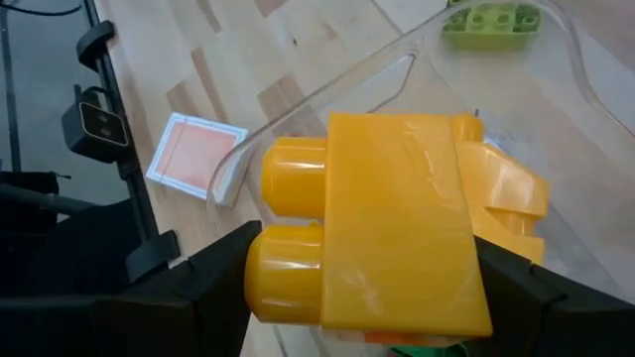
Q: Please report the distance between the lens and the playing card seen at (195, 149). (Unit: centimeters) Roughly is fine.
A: 28 cm.
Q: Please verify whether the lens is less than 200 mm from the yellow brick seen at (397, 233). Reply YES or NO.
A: YES.
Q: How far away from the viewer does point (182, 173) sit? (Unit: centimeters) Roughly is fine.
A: 28 cm.
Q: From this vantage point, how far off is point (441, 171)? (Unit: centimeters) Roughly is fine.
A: 9 cm.
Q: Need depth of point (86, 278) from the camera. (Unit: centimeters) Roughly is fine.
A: 57 cm.
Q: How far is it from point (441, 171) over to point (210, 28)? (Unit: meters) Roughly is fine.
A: 0.33 m.
